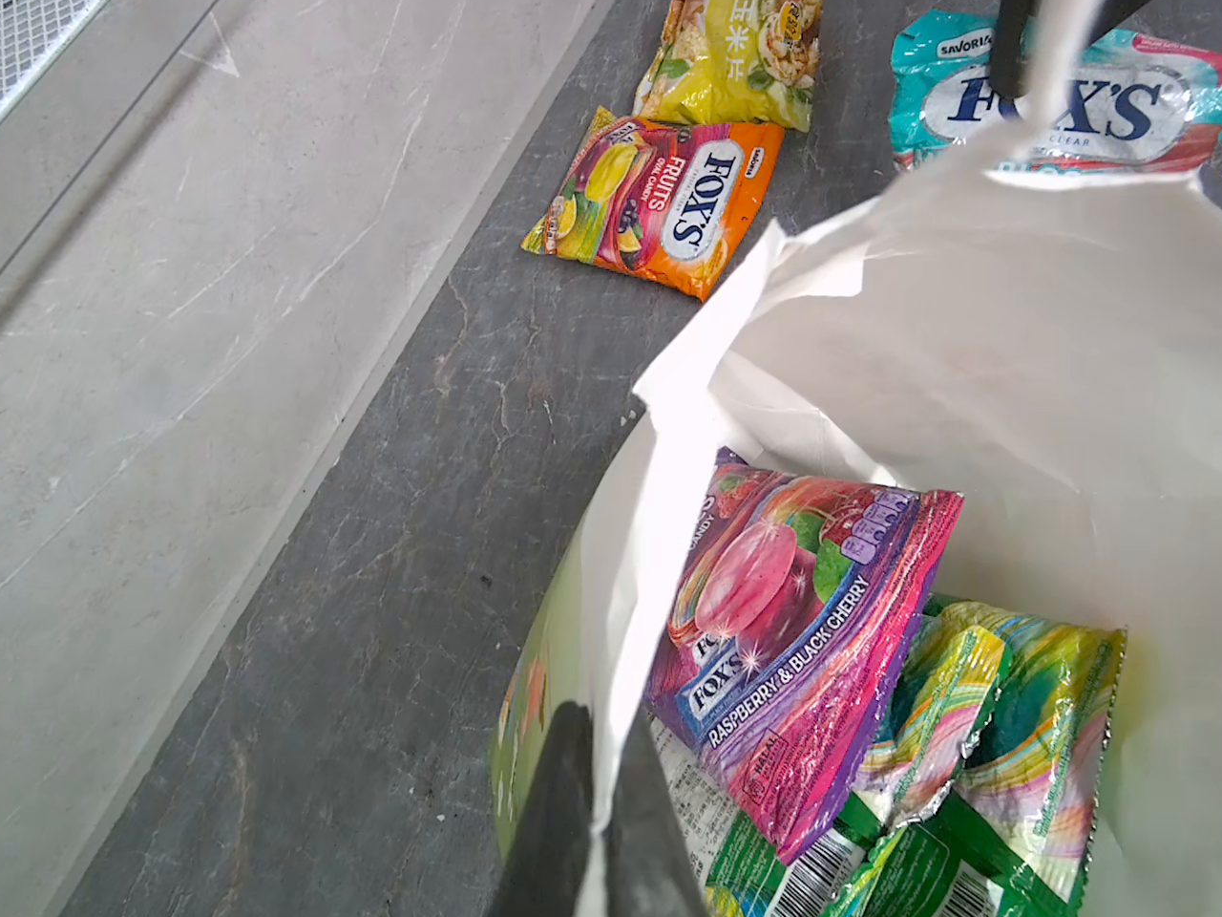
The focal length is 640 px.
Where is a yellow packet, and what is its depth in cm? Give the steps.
Position in the image: (730, 70)
Endpoints: (665, 21), (818, 50)
Apparent size = √((818 − 665)² + (50 − 21)²) = 156 px
Actual size ≈ 11.6 cm
Distance = focal length × actual size / apparent size = 640 × 11.6 / 156 = 47.6 cm
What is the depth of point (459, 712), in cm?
38.0
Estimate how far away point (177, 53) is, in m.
0.378
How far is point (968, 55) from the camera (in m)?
0.280
